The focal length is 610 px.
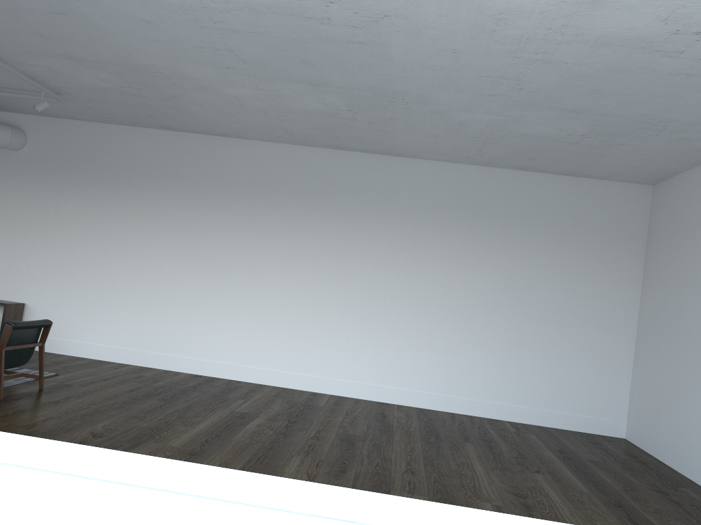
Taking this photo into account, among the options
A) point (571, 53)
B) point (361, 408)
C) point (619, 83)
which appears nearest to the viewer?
point (571, 53)

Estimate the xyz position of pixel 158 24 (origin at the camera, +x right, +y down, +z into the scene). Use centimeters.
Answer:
(-149, -185, 471)

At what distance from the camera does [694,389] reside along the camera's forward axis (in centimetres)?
603

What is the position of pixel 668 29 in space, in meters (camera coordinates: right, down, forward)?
(1.95, -1.43, 3.72)

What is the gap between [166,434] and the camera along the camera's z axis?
5008mm

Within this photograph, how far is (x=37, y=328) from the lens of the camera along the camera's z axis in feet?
19.6

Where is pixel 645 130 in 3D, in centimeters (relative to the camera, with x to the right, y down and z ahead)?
(275, -123, 565)

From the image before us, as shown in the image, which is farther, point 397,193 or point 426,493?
point 397,193

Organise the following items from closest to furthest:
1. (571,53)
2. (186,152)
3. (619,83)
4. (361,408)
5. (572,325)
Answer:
(571,53) → (619,83) → (361,408) → (572,325) → (186,152)

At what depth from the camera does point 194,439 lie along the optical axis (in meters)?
4.98

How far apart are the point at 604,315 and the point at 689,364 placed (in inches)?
61.3

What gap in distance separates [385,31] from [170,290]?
512 centimetres

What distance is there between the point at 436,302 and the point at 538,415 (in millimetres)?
1908

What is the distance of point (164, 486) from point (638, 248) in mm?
7102

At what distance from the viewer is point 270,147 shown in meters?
8.18

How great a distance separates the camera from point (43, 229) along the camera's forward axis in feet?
27.5

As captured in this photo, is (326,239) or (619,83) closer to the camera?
(619,83)

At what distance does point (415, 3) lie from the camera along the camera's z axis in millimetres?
3826

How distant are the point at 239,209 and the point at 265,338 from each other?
1.77 m

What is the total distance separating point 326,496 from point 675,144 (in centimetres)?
533

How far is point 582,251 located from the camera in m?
7.78

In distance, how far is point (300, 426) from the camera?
5.90 metres
